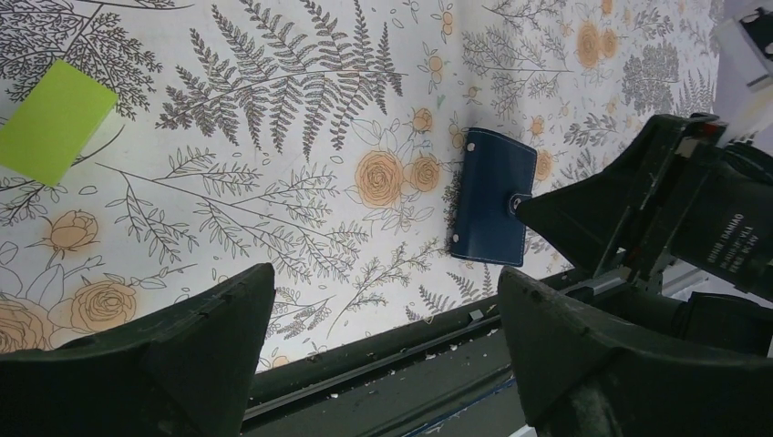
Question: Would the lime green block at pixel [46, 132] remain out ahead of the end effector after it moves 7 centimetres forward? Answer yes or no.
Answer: no

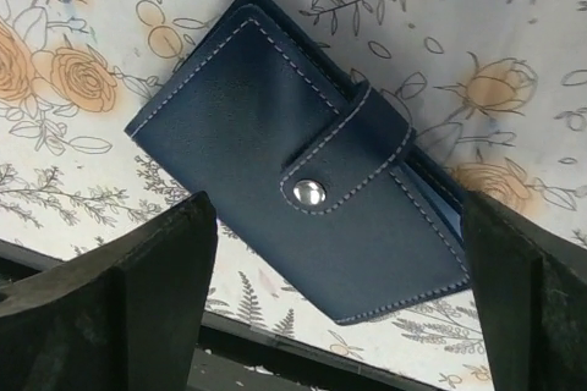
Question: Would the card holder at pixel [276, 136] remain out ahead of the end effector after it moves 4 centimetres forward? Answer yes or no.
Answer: no

